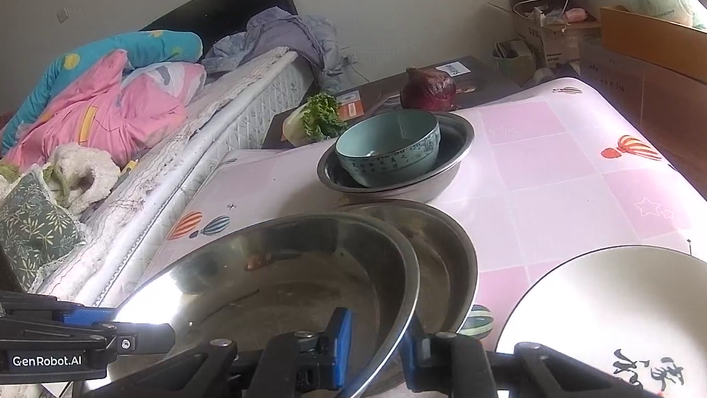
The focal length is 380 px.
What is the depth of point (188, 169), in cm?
72.3
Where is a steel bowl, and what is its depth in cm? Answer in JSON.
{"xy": [272, 278], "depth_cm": 21.5}
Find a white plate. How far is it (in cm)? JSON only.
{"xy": [687, 336], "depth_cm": 17.7}
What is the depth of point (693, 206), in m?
0.258
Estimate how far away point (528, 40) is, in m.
1.493
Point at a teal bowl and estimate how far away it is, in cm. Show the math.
Location: (380, 160)
Edges: (341, 164), (440, 133)
Apparent span = √((440 − 341)² + (164 − 133)²) = 104 px
Actual span ≈ 10.5 cm
Depth = focal length × actual span / apparent span = 380 × 10.5 / 104 = 38.4 cm
